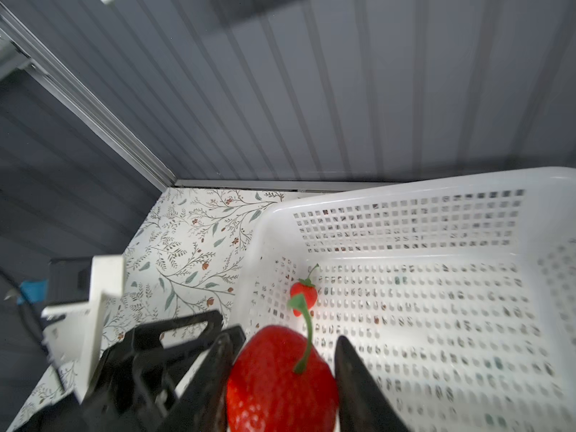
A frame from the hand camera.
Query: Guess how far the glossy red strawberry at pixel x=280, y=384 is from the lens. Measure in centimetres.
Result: It's 7.2 centimetres away.
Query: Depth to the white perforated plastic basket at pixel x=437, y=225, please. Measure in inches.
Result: Close to 11.2 inches.
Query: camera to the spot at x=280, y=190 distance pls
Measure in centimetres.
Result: It's 53.7 centimetres away.
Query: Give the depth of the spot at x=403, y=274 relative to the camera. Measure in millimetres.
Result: Maybe 327 millimetres.
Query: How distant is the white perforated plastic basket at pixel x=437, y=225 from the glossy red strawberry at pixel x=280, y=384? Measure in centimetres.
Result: I get 28.0 centimetres.
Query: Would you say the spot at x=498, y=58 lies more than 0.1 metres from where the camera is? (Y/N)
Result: Y
